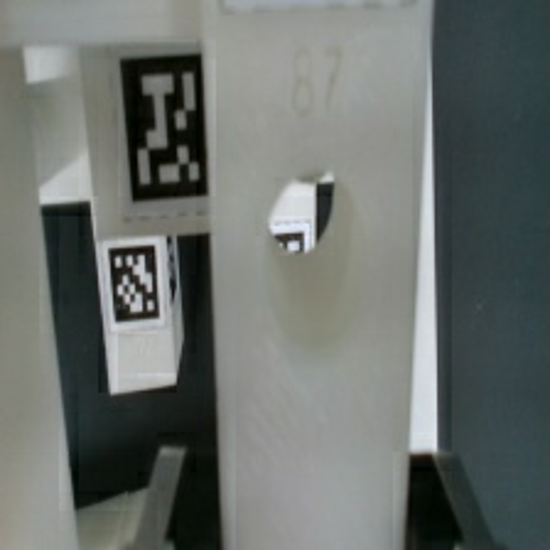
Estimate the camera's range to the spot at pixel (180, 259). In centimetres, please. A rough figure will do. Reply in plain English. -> From where the picture was taken, the spot at pixel (180, 259) is about 21 cm away.
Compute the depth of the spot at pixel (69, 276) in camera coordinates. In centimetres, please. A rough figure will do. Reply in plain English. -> Seen from the camera, the spot at pixel (69, 276) lies at a depth of 20 cm.
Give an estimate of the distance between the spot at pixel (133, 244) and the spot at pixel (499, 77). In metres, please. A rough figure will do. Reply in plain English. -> A string stretched from the spot at pixel (133, 244) to the spot at pixel (499, 77) would measure 0.19 m.
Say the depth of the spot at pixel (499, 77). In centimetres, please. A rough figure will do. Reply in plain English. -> In camera coordinates, the spot at pixel (499, 77) has a depth of 20 cm.
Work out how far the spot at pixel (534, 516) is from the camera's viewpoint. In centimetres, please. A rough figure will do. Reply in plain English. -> Measured from the camera, the spot at pixel (534, 516) is 25 cm away.
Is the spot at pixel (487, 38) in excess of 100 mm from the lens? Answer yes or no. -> yes
